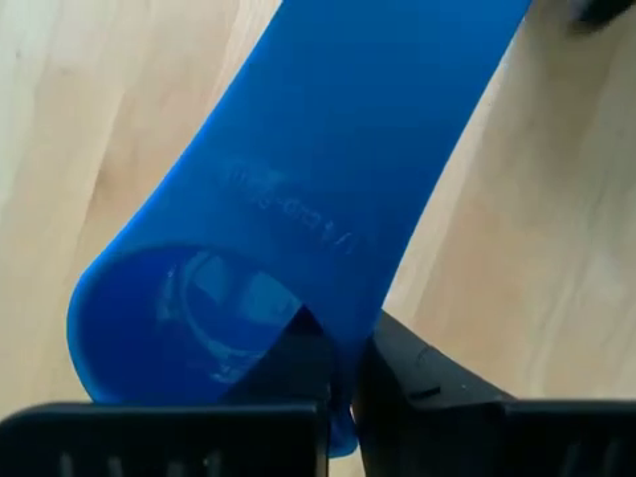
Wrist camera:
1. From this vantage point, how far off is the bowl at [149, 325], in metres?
0.103 metres
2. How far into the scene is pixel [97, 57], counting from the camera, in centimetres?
22.9 centimetres
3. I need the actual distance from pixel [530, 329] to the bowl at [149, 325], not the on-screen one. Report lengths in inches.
7.7 inches
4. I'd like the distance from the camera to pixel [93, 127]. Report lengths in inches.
9.1 inches
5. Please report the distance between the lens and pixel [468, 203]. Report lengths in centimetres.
22.4 centimetres
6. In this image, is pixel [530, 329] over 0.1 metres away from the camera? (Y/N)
Y
